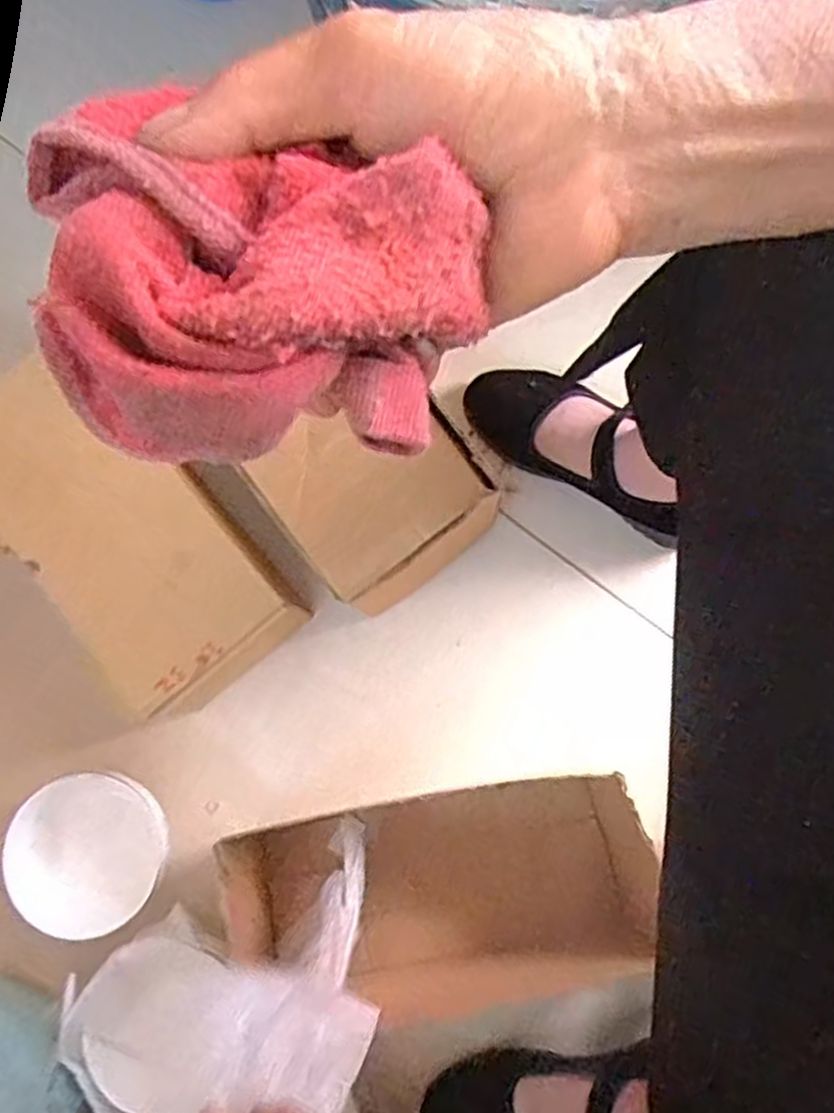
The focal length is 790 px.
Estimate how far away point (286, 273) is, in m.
0.165
